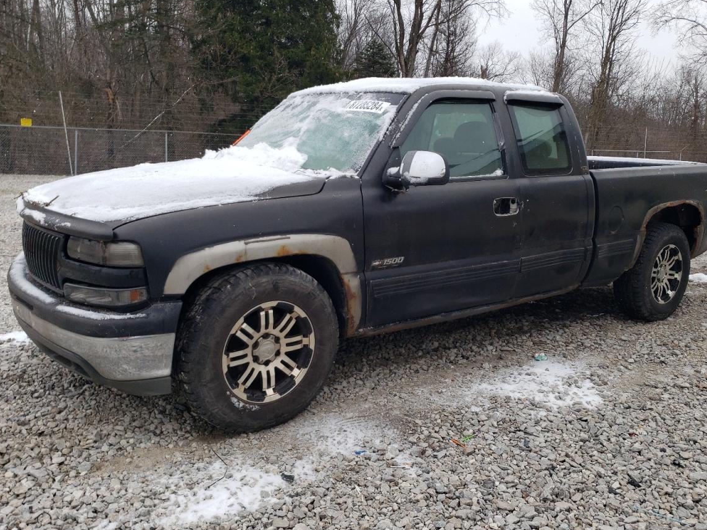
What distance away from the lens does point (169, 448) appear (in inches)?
126

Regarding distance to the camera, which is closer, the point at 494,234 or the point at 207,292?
the point at 207,292

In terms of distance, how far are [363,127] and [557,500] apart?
232 cm

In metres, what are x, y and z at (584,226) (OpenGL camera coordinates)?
(1.69, 0.28, -4.62)

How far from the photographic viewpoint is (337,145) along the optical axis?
12.6 feet

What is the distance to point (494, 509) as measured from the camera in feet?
8.94

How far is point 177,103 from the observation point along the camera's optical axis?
20.7m

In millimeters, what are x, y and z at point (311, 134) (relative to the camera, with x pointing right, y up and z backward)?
(-269, 836, -4063)

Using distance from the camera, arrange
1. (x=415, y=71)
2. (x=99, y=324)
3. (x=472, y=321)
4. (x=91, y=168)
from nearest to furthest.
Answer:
(x=99, y=324)
(x=472, y=321)
(x=91, y=168)
(x=415, y=71)

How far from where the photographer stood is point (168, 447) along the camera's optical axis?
321 centimetres

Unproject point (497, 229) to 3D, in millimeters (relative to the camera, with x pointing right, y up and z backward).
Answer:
(933, 229, -4096)

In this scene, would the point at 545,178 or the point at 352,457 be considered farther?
the point at 545,178

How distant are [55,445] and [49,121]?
1836cm

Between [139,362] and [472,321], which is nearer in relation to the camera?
[139,362]

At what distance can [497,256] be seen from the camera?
414cm

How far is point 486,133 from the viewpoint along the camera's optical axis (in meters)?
4.21

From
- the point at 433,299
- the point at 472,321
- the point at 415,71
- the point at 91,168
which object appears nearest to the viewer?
the point at 433,299

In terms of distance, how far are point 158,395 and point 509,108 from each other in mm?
2931

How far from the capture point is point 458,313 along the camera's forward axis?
13.3 ft

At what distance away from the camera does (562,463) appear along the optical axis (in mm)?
3091

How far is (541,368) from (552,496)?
158cm

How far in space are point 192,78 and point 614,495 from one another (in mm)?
21218

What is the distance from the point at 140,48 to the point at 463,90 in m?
21.0
